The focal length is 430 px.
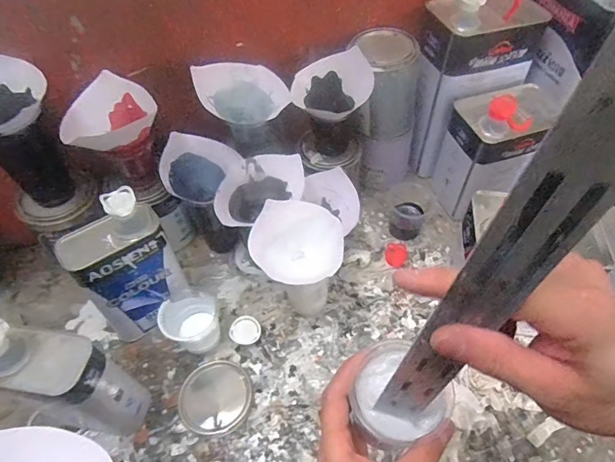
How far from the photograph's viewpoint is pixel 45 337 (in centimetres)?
47.3

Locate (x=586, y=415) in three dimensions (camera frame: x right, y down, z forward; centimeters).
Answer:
(12.8, 8.4, 19.0)

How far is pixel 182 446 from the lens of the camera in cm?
56.3

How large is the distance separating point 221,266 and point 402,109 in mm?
393

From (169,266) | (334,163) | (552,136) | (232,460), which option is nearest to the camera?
(552,136)

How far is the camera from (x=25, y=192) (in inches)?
24.79

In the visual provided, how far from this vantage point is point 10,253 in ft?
2.383

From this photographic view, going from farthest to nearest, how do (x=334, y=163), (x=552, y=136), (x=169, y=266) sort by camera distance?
1. (x=334, y=163)
2. (x=169, y=266)
3. (x=552, y=136)

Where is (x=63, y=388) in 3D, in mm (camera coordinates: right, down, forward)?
(-235, 152, 440)

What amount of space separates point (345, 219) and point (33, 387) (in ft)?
1.427

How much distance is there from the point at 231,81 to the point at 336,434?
0.508 metres

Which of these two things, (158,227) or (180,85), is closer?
(158,227)

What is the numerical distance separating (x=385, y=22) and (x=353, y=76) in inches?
4.78

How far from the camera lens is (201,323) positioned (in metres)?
0.661

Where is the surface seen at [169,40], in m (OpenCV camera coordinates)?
(-0.182, -0.253, 0.592)

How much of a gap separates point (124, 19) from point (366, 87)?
0.324 meters

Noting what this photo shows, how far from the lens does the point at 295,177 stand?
2.028 feet

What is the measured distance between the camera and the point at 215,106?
0.617m

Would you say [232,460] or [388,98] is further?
[388,98]

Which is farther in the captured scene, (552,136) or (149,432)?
(149,432)

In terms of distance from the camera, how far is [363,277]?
0.688 metres

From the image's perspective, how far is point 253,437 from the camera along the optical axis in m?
0.559

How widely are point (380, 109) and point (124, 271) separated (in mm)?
439
